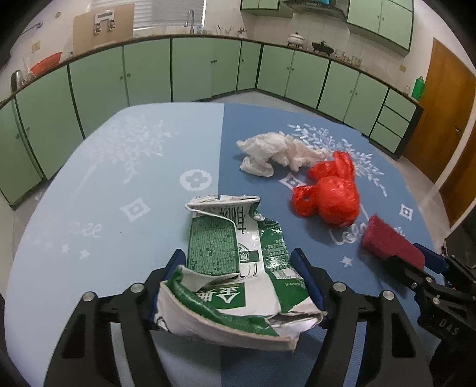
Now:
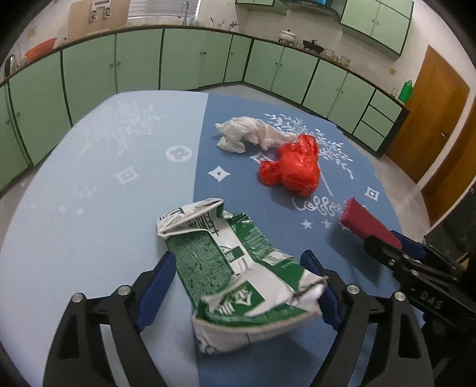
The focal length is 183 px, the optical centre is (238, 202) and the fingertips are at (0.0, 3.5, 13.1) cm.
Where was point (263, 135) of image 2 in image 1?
[293, 154]
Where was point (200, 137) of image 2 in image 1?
[220, 159]
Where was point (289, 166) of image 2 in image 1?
[328, 195]
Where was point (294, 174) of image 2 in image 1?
[334, 206]
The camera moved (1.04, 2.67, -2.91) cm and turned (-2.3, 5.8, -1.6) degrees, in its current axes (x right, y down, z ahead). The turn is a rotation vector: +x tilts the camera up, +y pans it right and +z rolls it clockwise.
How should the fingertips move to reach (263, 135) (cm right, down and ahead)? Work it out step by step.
Match in image 1: (293, 154)
Lens distortion: too large to triangulate
Depth by eye ≈ 21.8 cm
Right of the camera ≈ 3.2 cm
Down from the camera ≈ -8.5 cm
Offset = (right, down, depth) − fingertips = (3.2, -8.5, 21.8) − (0.0, 3.5, 13.1) = (3.2, -12.0, 8.7) cm
Between the fingers? no
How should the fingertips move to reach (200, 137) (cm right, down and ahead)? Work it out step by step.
Match in image 1: (220, 159)
Lens distortion: too large to triangulate
Depth by eye ≈ 23.5 cm
Right of the camera ≈ -5.1 cm
Down from the camera ≈ -8.8 cm
Offset = (right, down, depth) − fingertips = (-5.1, -8.8, 23.5) − (0.0, 3.5, 13.1) = (-5.1, -12.3, 10.4) cm
Between the fingers? no
